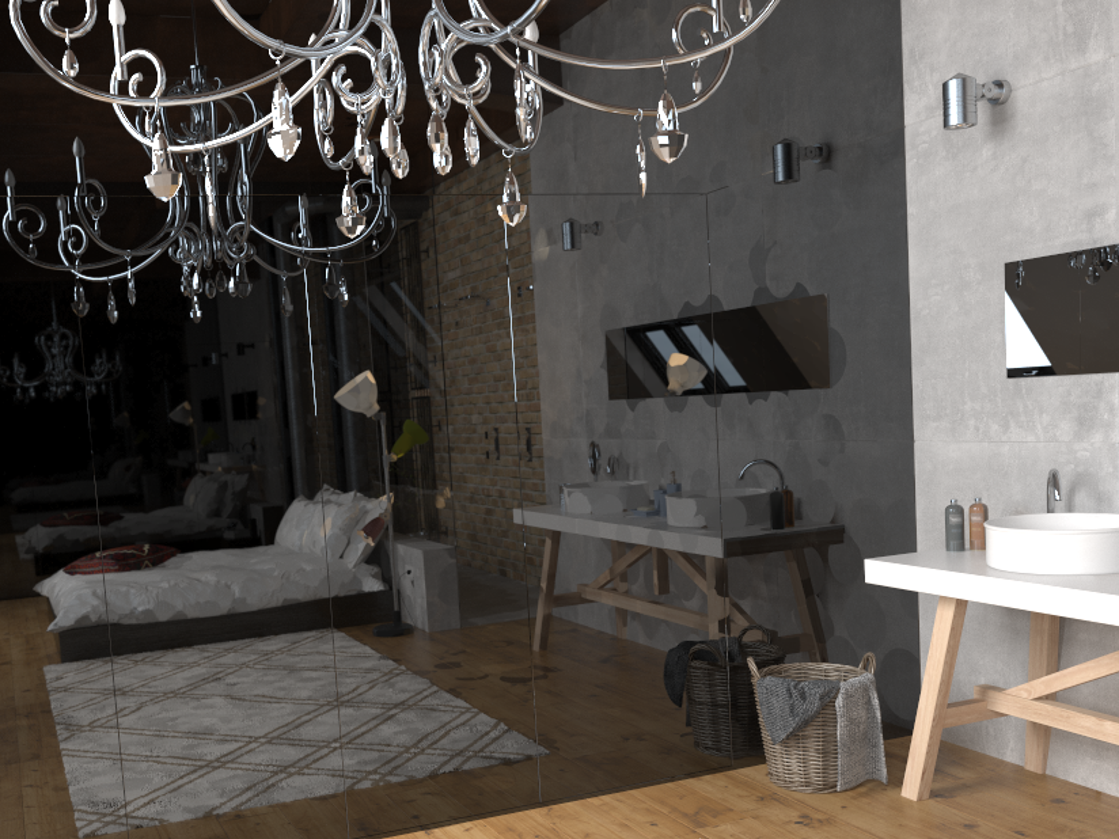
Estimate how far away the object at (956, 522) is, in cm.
392.1
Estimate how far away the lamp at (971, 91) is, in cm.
386.8
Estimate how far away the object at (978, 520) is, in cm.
391.5
